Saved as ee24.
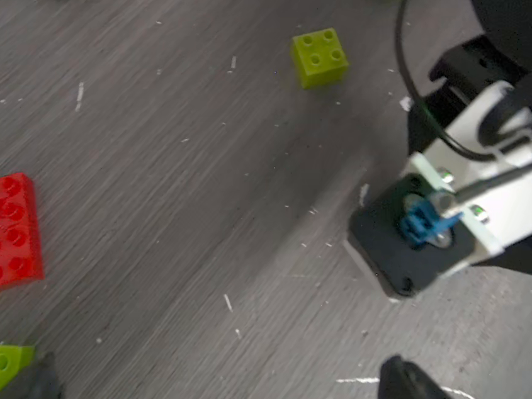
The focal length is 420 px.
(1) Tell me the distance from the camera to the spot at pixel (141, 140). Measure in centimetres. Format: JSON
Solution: {"answer_cm": 28.7}
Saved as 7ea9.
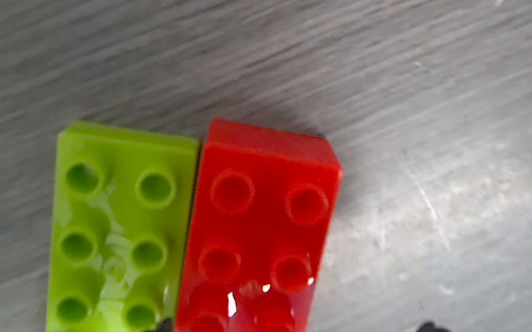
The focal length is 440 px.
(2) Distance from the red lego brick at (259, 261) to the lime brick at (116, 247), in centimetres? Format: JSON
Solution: {"answer_cm": 3.4}
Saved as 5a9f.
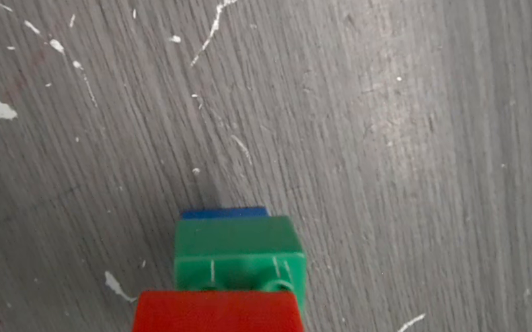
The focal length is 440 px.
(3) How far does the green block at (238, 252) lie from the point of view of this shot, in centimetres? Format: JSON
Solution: {"answer_cm": 11.3}
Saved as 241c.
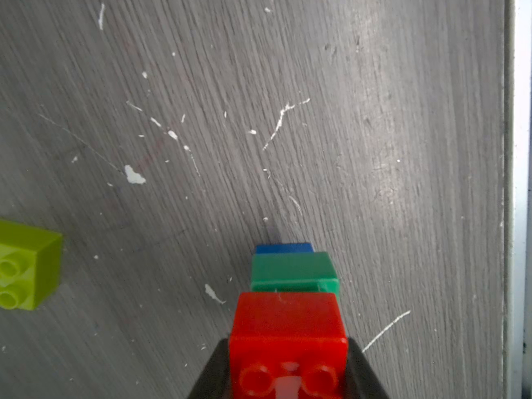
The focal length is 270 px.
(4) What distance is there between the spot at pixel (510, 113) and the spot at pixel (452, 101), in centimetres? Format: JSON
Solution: {"answer_cm": 3.5}
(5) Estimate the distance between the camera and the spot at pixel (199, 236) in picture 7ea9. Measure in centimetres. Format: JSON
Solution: {"answer_cm": 9.9}
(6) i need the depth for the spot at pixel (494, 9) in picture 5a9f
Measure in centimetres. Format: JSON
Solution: {"answer_cm": 15.8}
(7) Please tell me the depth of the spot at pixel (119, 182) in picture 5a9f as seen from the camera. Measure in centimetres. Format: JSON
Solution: {"answer_cm": 15.3}
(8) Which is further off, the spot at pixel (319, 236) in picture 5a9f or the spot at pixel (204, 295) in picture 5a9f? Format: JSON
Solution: {"answer": "spot at pixel (319, 236) in picture 5a9f"}
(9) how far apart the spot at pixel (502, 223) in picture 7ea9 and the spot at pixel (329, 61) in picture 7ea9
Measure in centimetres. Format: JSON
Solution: {"answer_cm": 6.8}
